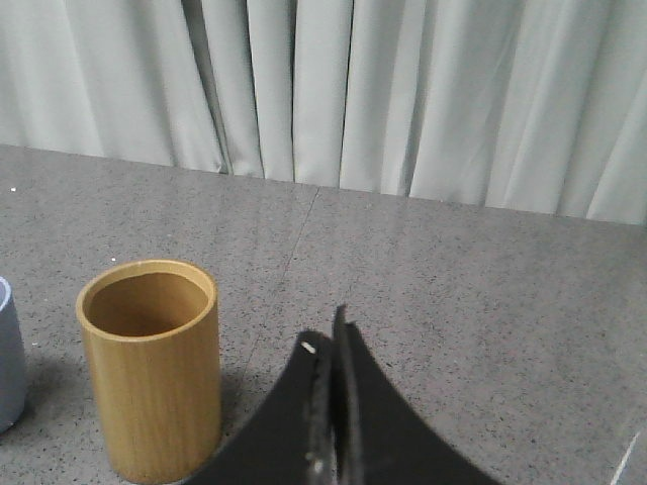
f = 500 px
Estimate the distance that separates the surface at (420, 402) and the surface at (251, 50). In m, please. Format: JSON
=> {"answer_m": 0.516}
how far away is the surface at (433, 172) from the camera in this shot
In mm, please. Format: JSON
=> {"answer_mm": 739}
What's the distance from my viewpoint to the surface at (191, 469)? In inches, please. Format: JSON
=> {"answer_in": 13.5}
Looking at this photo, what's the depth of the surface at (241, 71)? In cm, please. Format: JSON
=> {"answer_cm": 70.3}
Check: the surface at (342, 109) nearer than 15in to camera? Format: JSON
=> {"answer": false}
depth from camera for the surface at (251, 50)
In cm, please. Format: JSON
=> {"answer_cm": 69.6}
